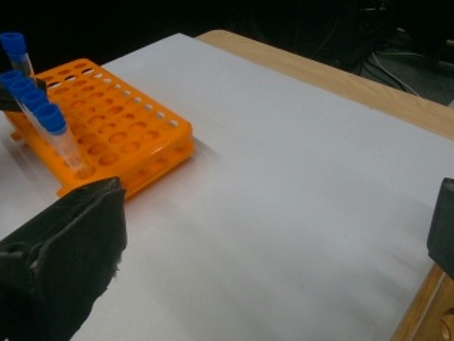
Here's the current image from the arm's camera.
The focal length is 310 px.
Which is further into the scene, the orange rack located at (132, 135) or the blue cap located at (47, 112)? the orange rack
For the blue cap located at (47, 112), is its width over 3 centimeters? nope
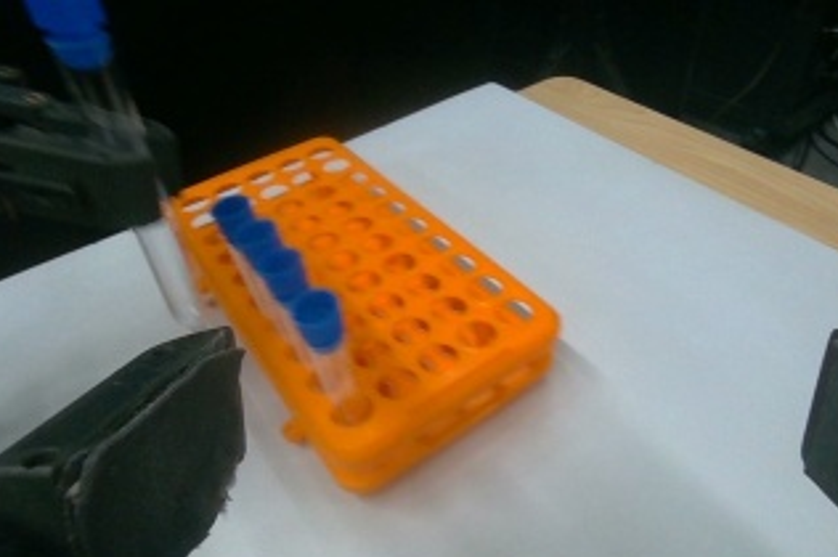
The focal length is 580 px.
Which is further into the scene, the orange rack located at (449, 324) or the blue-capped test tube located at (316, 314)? the orange rack
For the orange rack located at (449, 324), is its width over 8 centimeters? yep
